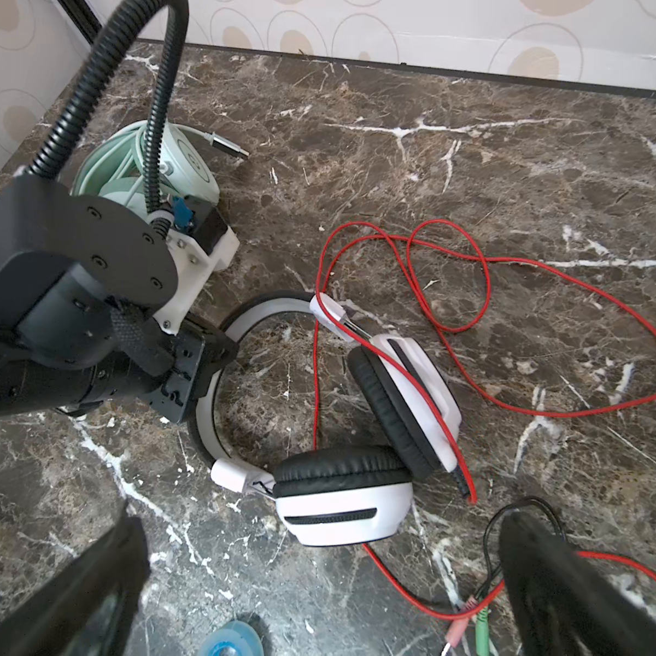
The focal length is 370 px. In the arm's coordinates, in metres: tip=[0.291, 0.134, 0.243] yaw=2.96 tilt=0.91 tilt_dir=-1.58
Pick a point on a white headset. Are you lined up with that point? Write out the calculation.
White headset: at (341, 511)
Spot straight below the gripper: (371, 514)
Offset right in the picture ≈ -0.017 m
Offset up in the picture ≈ 0.002 m
Picture right, in the arm's axes = (cos(yaw), sin(yaw)) = (cos(2.96), sin(2.96)) = (-0.984, 0.181)
Picture up, in the arm's axes = (-sin(yaw), cos(yaw)) = (-0.181, -0.984)
Move = offset right × picture right + offset up × picture up = -0.017 × (-0.984, 0.181) + 0.002 × (-0.181, -0.984) = (0.016, -0.005) m
Target = tip + move = (0.291, 0.134) + (0.016, -0.005) = (0.307, 0.129) m
Length of the move = √(0.016² + (-0.005)²) = 0.017 m
Lined up (within 0.02 m)? 0.017 < 0.02, so yes
